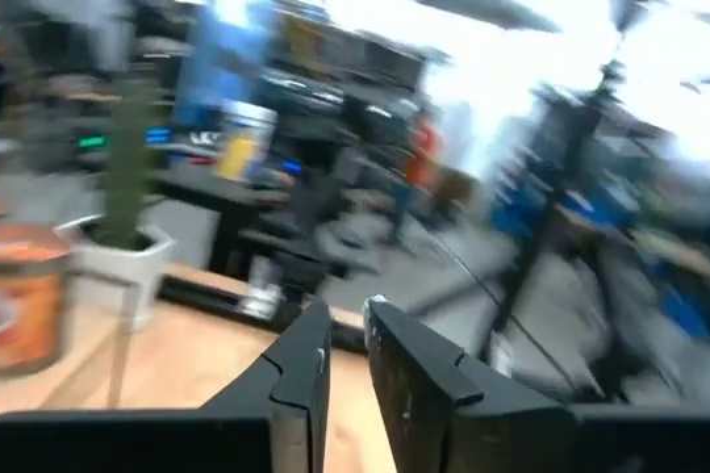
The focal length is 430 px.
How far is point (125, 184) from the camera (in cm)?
57.9
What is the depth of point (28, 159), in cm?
423.1
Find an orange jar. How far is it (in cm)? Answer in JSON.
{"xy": [4, 283], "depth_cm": 27.0}
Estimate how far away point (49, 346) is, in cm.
30.3
